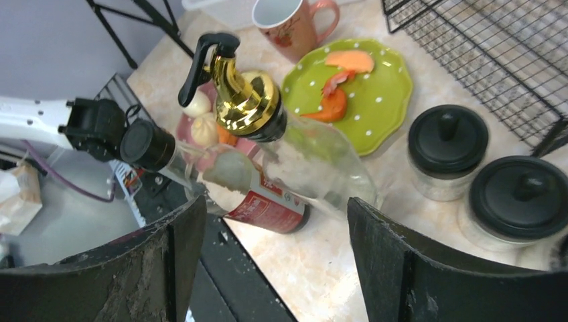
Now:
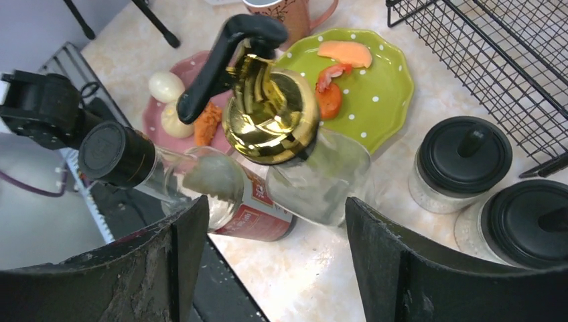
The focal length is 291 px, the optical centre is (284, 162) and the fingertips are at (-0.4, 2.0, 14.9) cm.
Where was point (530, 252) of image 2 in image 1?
[512, 223]
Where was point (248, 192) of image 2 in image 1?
[255, 180]
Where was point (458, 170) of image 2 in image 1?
[441, 152]
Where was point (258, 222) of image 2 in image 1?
[268, 209]
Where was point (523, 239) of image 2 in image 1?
[503, 212]
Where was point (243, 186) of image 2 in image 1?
[251, 175]
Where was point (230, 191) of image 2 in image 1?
[240, 180]
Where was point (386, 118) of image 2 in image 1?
[388, 116]
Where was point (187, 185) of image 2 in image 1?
[206, 178]
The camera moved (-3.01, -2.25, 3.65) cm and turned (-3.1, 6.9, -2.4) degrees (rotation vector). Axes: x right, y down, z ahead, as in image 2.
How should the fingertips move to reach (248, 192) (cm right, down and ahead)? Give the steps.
Match in image 1: (255, 180)
Lens distortion: small
With the camera's turn undone = (255, 180) rotated by (3.1, -6.9, 2.4) degrees = (219, 162)
Disparity in y = 162 - 192 = -30 px
Pixels from centre = 162 - 162 = 0 px
Depth = (focal length * move down - pixels from centre * move ahead) / disparity = (291 * (-2.25) - 0 * 3.65) / (-30) = (-654.75 - 0) / (-30) = -654.75 / (-30) = 21.8 cm
Right of the camera = (x - centre x) * depth / focal length = (248 - 284) * 21.8 / 291 = -2.7 cm
Down from the camera = (y - centre y) * depth / focal length = (192 - 162) * 21.8 / 291 = 2.2 cm
From the fingertips = (right, down, depth) - fingertips = (-2.7, 2.2, 21.8) - (-0.4, 2.0, 14.9) = (-2.3, 0.2, 6.9) cm
Is that point where the fingertips would close? no
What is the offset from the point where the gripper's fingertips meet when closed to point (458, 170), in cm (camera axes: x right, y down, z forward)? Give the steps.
Match in image 1: (441, 152)
Lens distortion: small
With the camera's turn undone = (441, 152) rotated by (3.1, -6.9, 2.4) degrees = (399, 143)
Disparity in x = 399 - 458 = -59 px
Pixels from centre = 399 - 284 = 115 px
Depth = (focal length * move right - pixels from centre * move ahead) / disparity = (291 * (-3.01) - 115 * 3.65) / (-59) = (-875.91 - 419.75) / (-59) = -1295.66 / (-59) = 22.0 cm
Right of the camera ≈ 13.3 cm
Down from the camera ≈ 0.5 cm
From the fingertips = (right, down, depth) - fingertips = (13.3, 0.5, 22.0) - (-0.4, 2.0, 14.9) = (13.7, -1.5, 7.1) cm
Is that point where the fingertips would close? no
